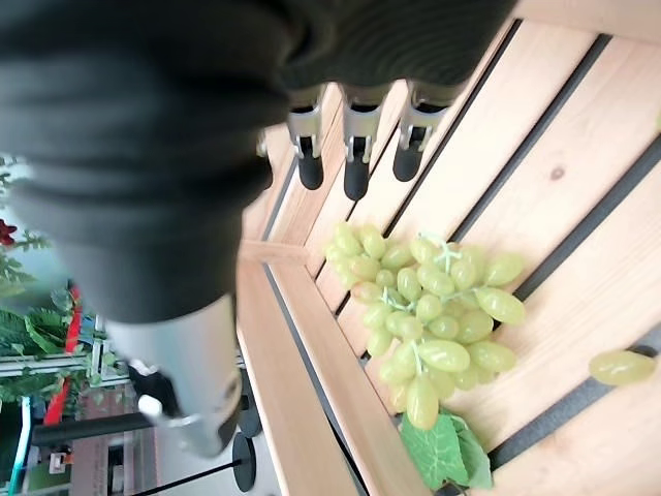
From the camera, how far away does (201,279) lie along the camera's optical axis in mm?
65

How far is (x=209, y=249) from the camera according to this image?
6.2 cm

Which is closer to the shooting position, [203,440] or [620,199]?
[203,440]

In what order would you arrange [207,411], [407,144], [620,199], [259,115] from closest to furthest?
[259,115] → [207,411] → [407,144] → [620,199]

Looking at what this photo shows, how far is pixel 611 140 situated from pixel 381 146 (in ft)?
0.60

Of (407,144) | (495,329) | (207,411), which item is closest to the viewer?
(207,411)

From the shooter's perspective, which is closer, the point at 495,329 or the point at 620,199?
the point at 620,199

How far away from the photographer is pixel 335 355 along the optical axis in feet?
1.11

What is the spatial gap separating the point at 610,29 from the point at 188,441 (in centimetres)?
28.1

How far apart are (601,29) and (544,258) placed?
134mm

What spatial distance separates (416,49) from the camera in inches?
2.64

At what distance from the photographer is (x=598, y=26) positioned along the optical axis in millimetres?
181

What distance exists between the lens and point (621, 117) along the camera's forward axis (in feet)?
0.59

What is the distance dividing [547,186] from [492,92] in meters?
0.08

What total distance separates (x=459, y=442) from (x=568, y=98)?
0.24 metres

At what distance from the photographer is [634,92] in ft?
0.57

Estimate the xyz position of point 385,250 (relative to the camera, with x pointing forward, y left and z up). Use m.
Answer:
(0.300, -0.065, 0.012)

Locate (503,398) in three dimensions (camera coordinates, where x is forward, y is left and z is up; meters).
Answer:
(0.230, -0.133, -0.095)

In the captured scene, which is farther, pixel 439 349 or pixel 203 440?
pixel 439 349

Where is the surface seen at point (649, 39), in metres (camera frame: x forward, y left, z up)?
(0.166, -0.176, 0.118)

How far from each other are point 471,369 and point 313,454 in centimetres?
14.2

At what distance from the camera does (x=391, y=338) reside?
0.918ft

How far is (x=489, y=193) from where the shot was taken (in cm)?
24.2
